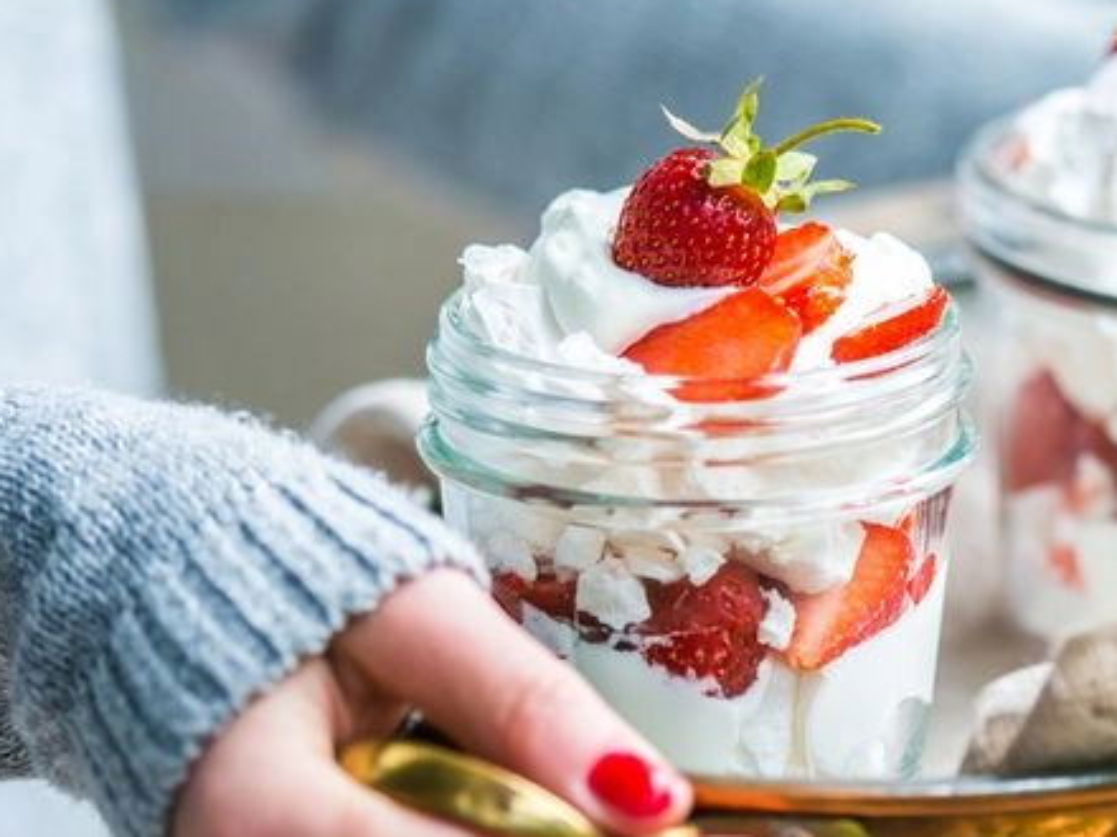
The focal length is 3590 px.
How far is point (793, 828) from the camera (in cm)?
48.6
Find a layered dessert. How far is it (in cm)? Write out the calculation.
Location: (714, 457)
Endpoints: (623, 194), (826, 772)
Span in pixels = √((826 - 623)² + (772 - 194)²) = 613 px
Real span ≈ 8.8 cm
Distance from the camera = focal length × real span / span in pixels = 3590 × 8.8 / 613 = 51.5 cm
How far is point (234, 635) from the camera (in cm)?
46.8
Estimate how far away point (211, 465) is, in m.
0.497
